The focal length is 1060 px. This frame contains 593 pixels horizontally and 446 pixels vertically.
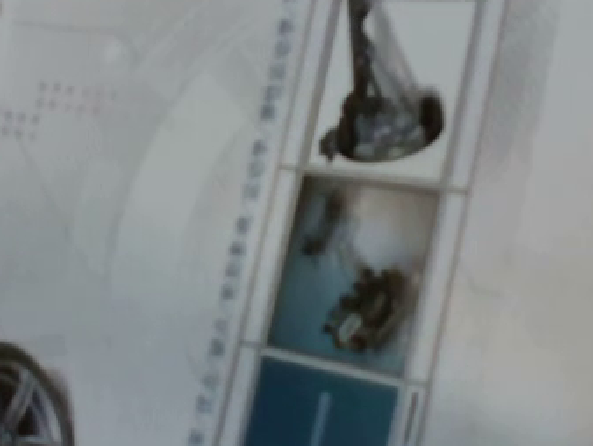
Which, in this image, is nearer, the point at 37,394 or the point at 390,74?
the point at 390,74

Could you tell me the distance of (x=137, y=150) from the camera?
0.161 metres

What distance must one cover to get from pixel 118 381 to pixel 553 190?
0.069m

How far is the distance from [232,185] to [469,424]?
1.88 inches

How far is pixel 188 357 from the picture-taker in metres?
0.150

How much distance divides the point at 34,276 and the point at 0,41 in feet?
0.133

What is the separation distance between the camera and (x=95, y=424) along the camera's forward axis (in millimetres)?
156

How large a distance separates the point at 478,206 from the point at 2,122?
0.084 metres

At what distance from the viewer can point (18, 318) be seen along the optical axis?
0.167 meters

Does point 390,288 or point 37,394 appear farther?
point 37,394

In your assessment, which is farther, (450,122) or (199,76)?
(199,76)

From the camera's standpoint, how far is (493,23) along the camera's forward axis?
135 millimetres

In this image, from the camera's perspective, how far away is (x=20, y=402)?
16.4 centimetres

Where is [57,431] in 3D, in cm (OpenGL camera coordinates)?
(-3.6, -3.2, -15.9)

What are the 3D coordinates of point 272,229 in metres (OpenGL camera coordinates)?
(-0.003, -0.001, -0.147)

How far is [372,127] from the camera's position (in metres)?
0.142

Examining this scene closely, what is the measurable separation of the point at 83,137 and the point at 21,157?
0.042ft

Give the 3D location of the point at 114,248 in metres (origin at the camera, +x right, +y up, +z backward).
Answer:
(-0.027, -0.004, -0.160)

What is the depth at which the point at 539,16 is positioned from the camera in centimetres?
13.2

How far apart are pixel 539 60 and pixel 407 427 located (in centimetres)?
4.8

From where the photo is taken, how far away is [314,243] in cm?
14.3
